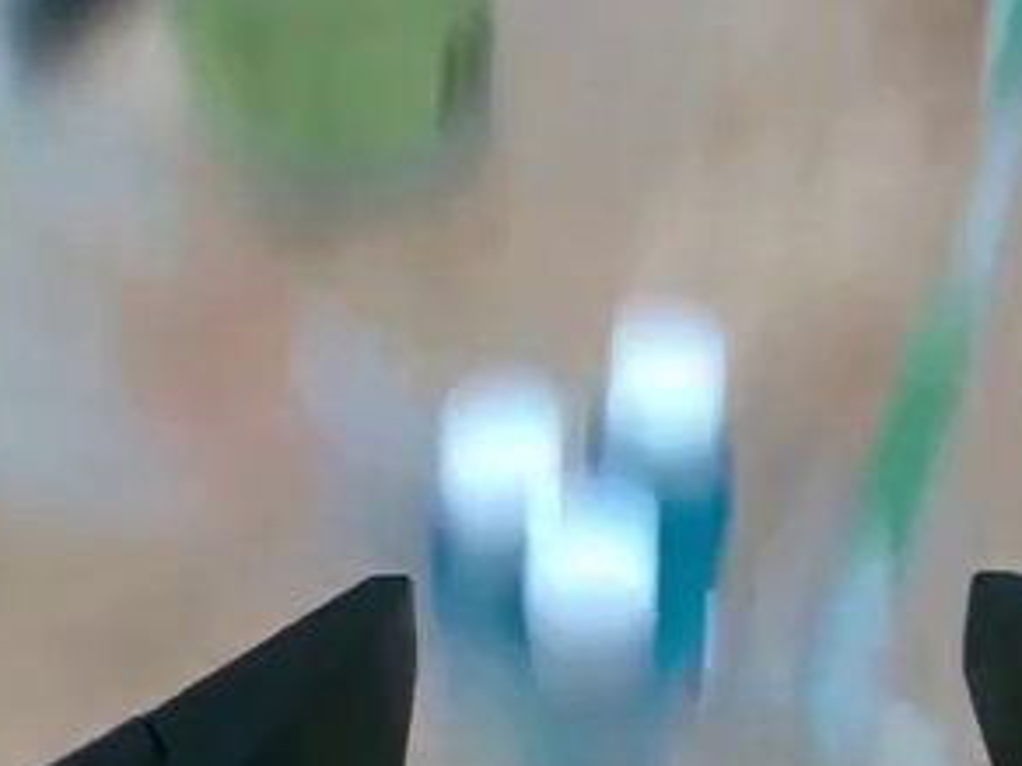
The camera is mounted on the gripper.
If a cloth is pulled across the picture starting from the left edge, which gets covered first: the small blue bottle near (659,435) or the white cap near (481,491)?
The white cap
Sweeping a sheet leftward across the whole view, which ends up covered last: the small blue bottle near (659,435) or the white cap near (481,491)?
The white cap
